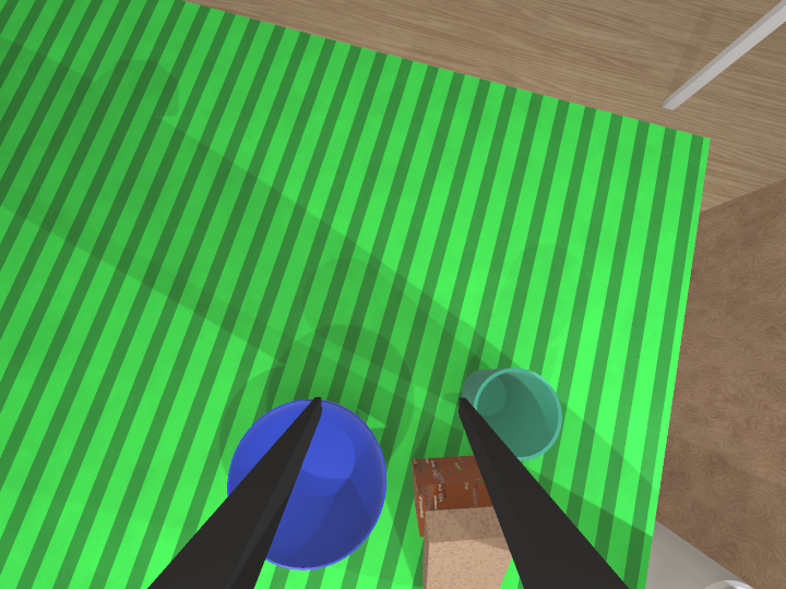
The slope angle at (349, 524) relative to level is 57 deg.
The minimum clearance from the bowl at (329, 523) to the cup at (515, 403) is 9 cm.
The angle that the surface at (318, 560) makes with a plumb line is 15 deg.
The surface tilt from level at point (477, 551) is 38 deg.
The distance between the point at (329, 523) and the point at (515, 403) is 22 cm.
